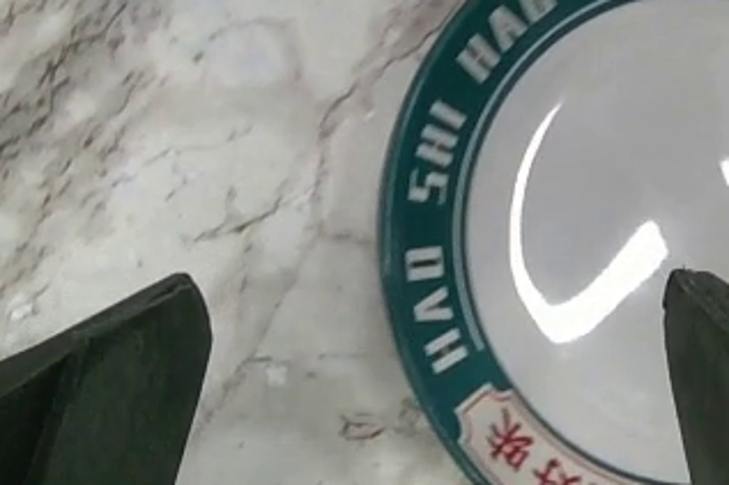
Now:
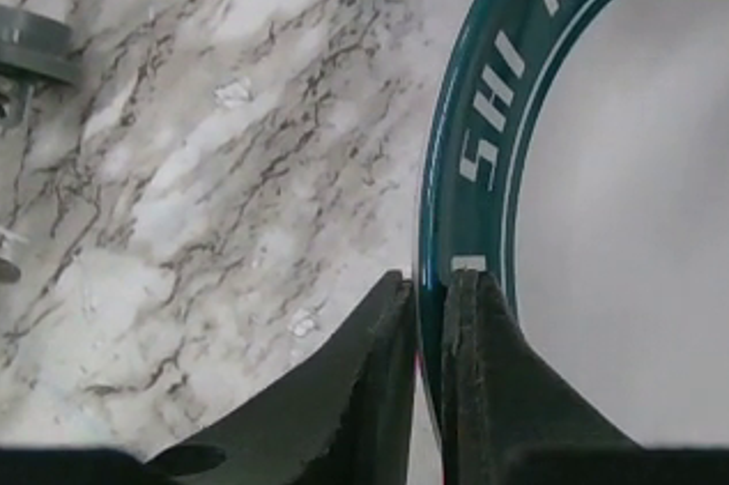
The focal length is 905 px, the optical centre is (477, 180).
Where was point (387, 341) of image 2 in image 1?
on the gripper
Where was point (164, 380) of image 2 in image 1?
out of view
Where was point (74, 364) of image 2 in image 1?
out of view
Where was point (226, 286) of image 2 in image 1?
out of view
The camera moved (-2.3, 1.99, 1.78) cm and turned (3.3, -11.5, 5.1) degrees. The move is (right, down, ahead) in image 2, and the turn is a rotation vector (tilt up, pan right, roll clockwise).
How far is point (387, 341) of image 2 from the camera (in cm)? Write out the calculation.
Match in image 1: it moves with the camera, so can't triangulate
Depth by eye ≈ 10.9 cm
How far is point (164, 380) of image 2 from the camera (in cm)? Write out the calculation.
Match in image 1: out of view, so can't triangulate
Depth by eye ≈ 24.9 cm
